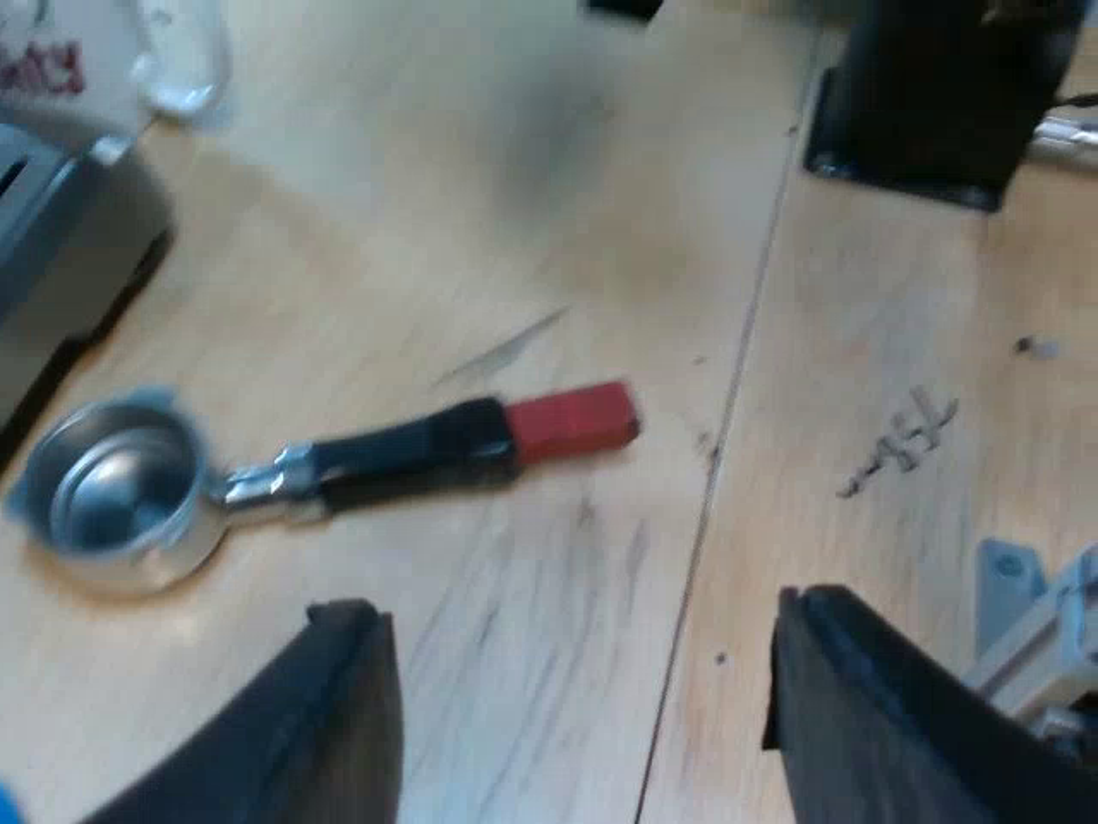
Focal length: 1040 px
Is the handle at (464, 445) more than 4.7 centimeters wide, edge to edge?
no

Quick one: depth of the handle at (464, 445)?
approx. 37.1 centimeters

Please tell me how long the handle at (464, 445) is.
approx. 6.9 centimeters

